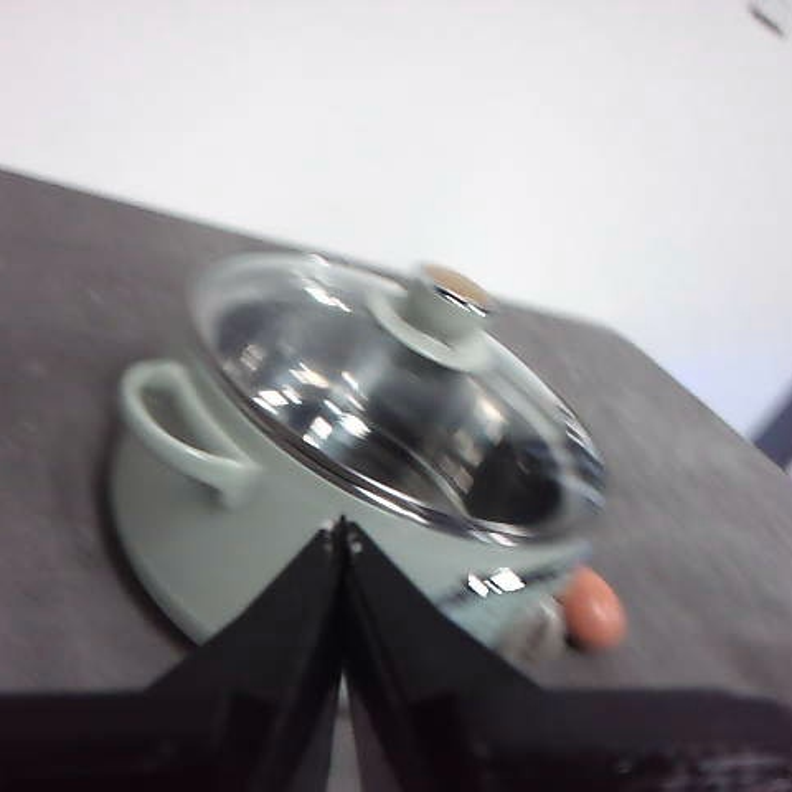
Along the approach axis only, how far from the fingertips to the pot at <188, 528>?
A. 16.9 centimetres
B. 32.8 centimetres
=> A
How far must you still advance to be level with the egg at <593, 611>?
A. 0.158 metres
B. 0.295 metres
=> B
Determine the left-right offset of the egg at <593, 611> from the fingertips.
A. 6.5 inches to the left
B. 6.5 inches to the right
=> B
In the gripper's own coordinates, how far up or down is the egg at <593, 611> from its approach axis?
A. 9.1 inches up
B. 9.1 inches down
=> B
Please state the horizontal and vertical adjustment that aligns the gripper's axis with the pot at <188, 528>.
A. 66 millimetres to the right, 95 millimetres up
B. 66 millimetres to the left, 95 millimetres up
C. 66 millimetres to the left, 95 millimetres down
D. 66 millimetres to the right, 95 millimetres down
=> C
